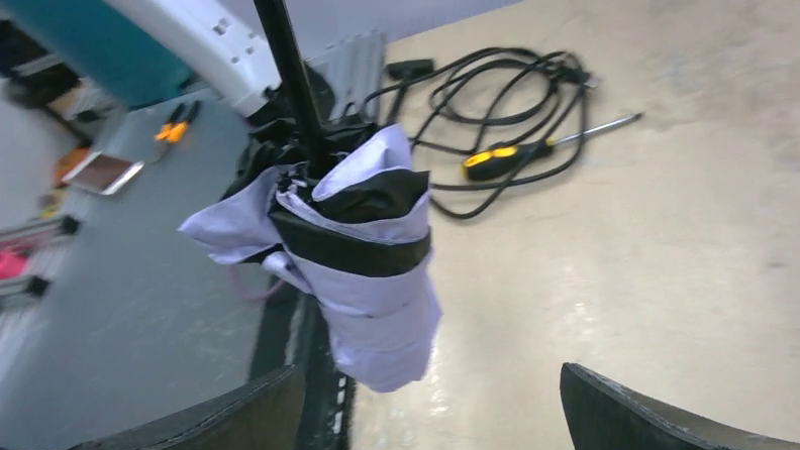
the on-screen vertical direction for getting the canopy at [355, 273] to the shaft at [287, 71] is up
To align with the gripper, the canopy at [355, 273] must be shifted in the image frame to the right.
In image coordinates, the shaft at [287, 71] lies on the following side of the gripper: left.
